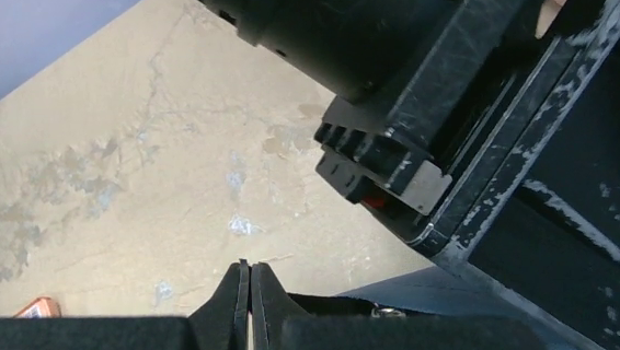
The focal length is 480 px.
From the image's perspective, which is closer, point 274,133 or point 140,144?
point 274,133

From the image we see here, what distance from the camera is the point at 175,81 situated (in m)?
0.414

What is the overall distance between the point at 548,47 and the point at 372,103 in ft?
0.119

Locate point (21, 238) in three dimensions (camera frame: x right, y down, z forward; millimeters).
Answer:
(-250, 56, 389)

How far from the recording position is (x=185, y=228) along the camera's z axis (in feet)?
1.096

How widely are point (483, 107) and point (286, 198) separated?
22.3cm

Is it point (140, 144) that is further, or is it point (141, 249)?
point (140, 144)

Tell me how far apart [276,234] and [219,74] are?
0.163 meters

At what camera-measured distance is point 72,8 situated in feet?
1.616

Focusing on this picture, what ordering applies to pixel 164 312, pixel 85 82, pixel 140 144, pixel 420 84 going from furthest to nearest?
pixel 85 82, pixel 140 144, pixel 164 312, pixel 420 84

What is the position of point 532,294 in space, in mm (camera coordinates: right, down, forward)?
(49, 27, 113)

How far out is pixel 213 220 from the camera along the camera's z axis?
329mm

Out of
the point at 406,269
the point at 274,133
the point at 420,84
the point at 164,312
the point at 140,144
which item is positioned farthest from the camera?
the point at 140,144

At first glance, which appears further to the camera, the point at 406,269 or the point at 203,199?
the point at 203,199

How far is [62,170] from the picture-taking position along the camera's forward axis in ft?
1.350

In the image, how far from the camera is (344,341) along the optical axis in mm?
35

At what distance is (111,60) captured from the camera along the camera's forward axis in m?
0.468

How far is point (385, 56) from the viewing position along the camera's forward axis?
0.107 metres

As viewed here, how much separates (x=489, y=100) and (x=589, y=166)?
0.102ft

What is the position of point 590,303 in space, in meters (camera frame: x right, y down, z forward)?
(0.065, 0.030, 0.119)

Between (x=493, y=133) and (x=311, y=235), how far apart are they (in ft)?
0.693

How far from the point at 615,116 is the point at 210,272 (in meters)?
0.250

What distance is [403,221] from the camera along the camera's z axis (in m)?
0.105
